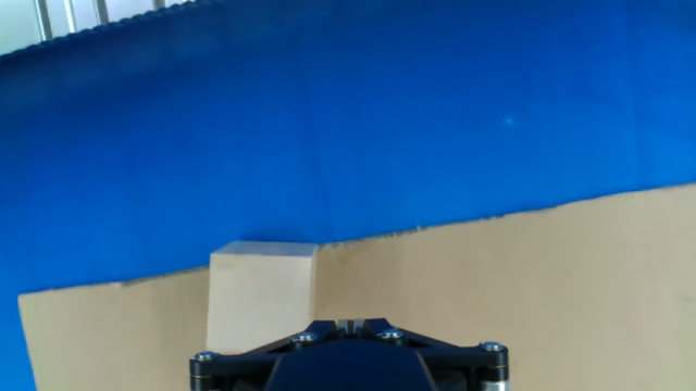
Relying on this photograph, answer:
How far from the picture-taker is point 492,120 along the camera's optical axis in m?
0.346

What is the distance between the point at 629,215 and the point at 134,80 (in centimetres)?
35.9

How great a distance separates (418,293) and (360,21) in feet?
0.641

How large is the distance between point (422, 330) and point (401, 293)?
0.031m

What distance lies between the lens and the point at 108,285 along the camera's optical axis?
0.349 meters

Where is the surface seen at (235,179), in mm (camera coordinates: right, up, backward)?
(-82, 16, -345)

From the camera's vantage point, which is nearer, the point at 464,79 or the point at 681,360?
the point at 464,79

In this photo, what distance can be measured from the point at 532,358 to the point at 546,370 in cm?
1.4

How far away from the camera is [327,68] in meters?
0.339

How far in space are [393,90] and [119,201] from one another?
206 millimetres

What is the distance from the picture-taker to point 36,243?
0.346 meters

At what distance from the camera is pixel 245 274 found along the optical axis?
291 mm

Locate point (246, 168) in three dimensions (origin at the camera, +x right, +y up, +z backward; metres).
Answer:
(-0.074, 0.024, -0.345)

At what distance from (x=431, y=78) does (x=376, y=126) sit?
5.0 centimetres

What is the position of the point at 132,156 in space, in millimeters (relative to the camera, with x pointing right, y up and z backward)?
(-152, 32, -342)

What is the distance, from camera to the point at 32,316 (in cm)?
35.0

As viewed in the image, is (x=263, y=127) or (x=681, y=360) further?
(x=681, y=360)

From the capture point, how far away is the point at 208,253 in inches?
13.80

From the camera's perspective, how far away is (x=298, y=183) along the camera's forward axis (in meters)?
0.347

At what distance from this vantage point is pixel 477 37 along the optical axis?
34.0cm
